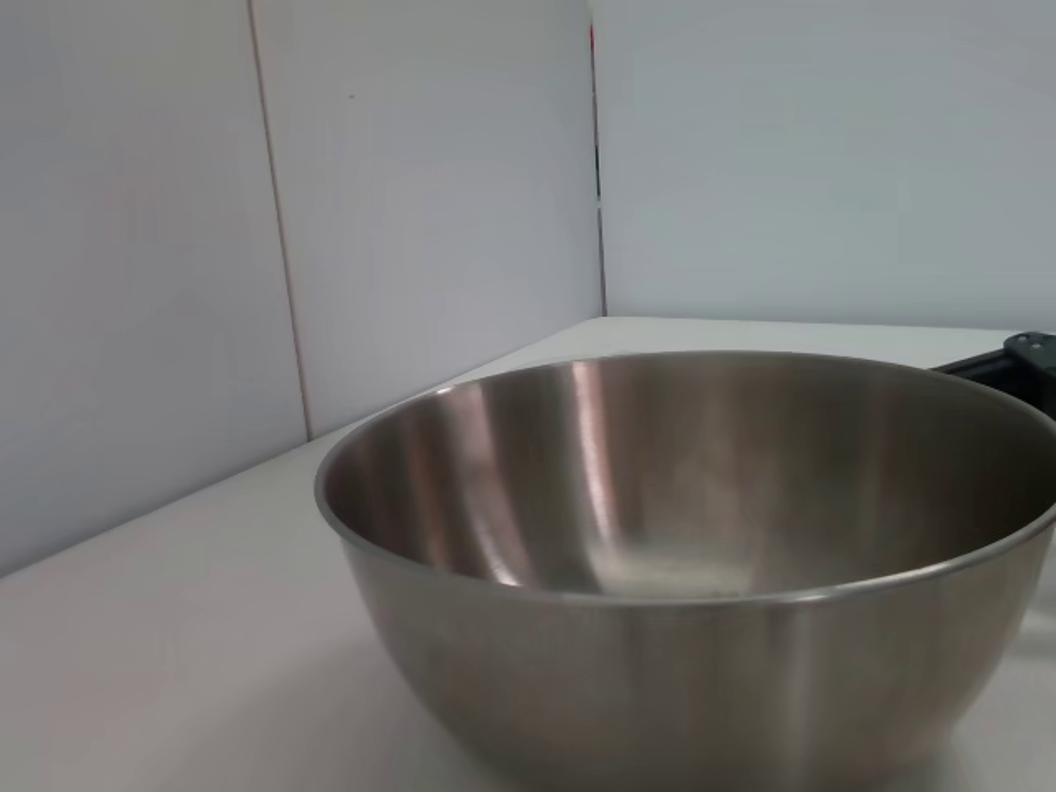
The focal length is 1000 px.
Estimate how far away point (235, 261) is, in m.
0.57
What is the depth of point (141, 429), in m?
0.53
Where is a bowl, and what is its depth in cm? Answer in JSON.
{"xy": [692, 561], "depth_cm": 40.8}
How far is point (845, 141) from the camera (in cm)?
78.8
